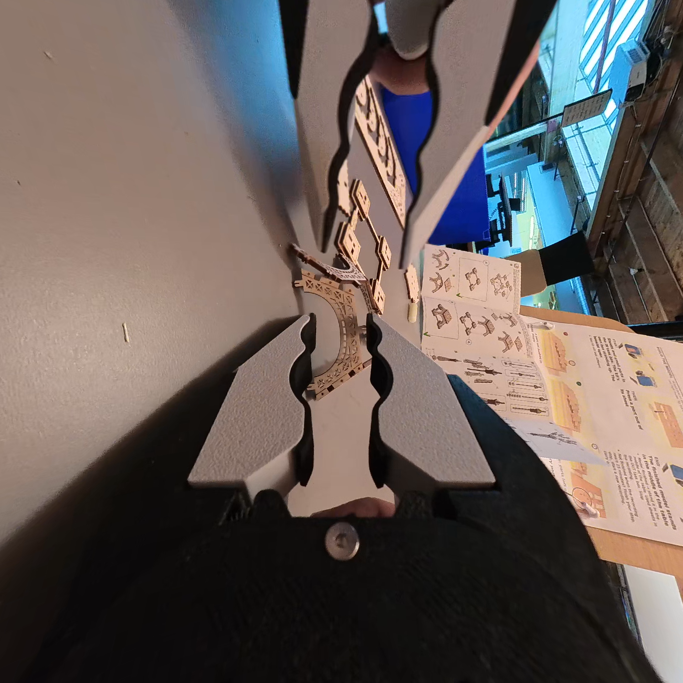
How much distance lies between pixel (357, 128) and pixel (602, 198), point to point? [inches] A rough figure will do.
Going straight from pixel (357, 128) to pixel (602, 198) covers 271 inches.
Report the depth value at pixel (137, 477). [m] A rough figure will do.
Relative to the camera, pixel (137, 477) sits at a depth of 0.06 metres.
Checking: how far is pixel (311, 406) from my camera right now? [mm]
Pixel (311, 406) appears at a camera distance of 154 millimetres.
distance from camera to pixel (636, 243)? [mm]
Pixel (636, 243) is at a depth of 4767 millimetres.
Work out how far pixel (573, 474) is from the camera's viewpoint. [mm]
From the viewpoint of this photo, pixel (573, 474) is 342 millimetres away.
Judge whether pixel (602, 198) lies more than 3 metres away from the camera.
yes
